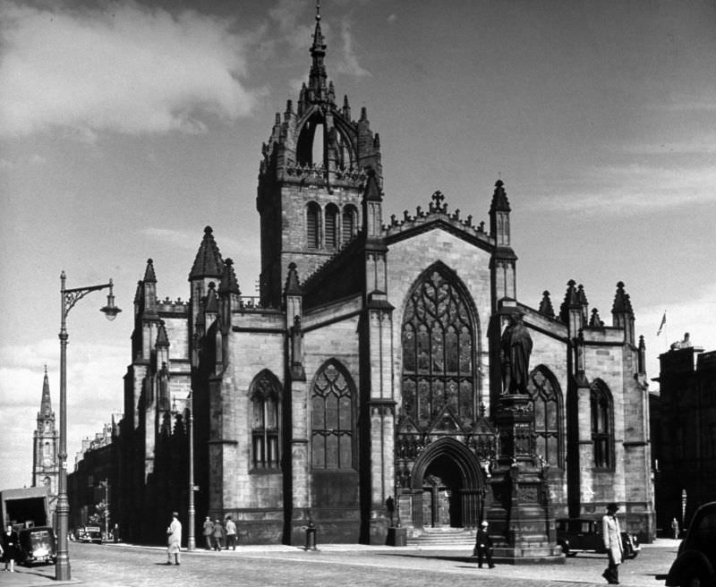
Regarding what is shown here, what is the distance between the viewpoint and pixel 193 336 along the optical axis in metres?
71.0

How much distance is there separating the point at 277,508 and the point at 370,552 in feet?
28.7

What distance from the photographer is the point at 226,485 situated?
55.8 meters

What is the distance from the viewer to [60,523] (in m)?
32.8

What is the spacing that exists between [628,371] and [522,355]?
961 inches

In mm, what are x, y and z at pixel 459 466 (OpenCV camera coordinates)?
(4958, 8453, 60000)

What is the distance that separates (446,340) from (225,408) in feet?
39.3

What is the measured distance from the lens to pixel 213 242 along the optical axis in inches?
2960

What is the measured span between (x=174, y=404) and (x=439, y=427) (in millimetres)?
21644

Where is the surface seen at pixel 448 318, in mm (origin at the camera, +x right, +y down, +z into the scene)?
(4545, 1231, 61500)

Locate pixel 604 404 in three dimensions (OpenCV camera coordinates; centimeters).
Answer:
(1254, 567, 6250)

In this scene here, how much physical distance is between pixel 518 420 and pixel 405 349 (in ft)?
72.2

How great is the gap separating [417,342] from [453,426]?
4517 millimetres

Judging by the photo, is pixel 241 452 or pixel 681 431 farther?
pixel 681 431

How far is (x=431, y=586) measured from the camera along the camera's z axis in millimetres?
28266

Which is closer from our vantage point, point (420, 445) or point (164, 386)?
point (420, 445)

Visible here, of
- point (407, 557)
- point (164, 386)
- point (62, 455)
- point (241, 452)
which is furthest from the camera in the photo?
point (164, 386)

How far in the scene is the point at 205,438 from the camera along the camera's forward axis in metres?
59.6

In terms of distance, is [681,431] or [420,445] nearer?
[420,445]

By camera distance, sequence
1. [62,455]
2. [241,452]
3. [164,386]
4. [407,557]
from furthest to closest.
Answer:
[164,386]
[241,452]
[407,557]
[62,455]

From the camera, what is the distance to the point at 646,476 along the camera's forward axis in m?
61.9

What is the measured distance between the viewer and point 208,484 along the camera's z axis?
5703 cm

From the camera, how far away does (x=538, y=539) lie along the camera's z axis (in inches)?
1507
